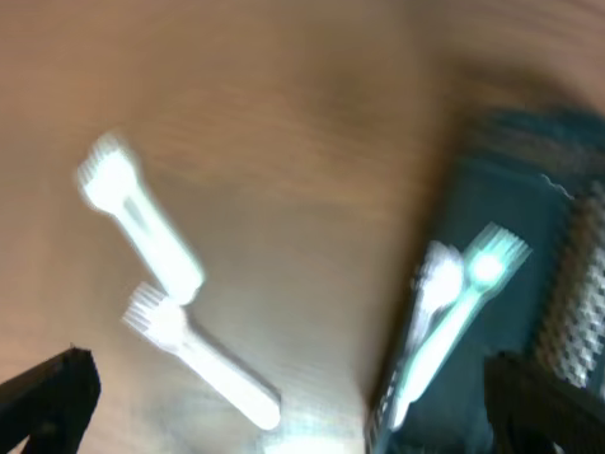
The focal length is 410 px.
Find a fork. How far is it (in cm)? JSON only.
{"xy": [155, 318], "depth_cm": 36.2}
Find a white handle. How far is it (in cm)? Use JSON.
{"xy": [239, 388], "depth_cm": 35.7}
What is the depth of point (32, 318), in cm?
36.9
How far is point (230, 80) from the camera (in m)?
0.364
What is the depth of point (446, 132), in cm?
35.2
